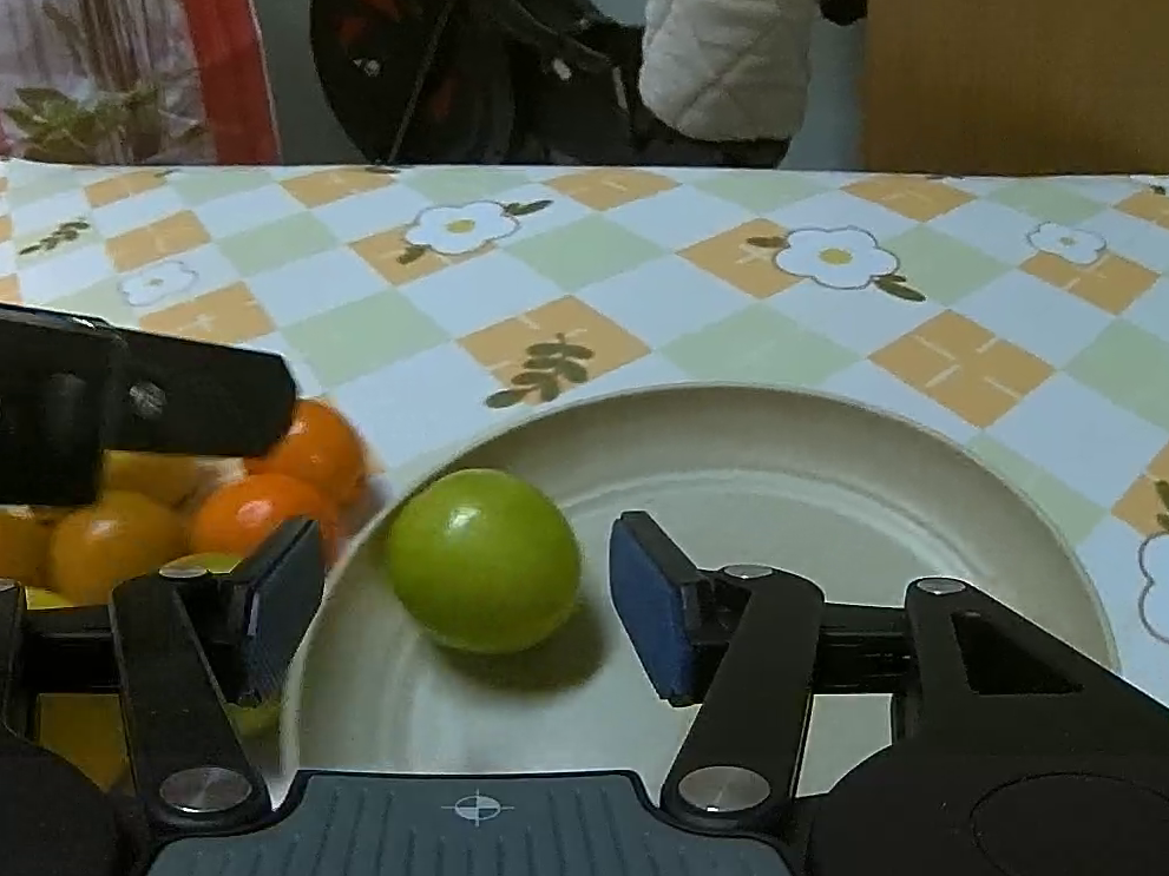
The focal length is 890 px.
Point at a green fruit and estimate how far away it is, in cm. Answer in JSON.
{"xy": [484, 558], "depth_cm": 19.7}
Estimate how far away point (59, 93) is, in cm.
100.5
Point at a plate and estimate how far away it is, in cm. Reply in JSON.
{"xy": [838, 493], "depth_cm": 23.8}
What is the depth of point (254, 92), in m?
1.201
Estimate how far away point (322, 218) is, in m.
0.467
